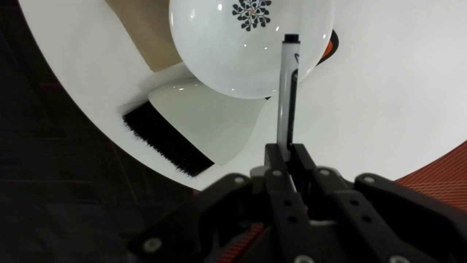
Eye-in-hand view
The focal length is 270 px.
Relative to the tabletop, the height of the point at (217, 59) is 0.043 metres.
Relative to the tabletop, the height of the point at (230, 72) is 0.044 metres.
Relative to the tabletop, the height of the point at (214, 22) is 0.027 metres.
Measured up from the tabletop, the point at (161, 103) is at 0.023 metres.
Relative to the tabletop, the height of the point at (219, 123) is 0.016 metres.
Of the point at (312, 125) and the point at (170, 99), the point at (312, 125) is lower.
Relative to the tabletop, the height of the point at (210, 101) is 0.015 metres.
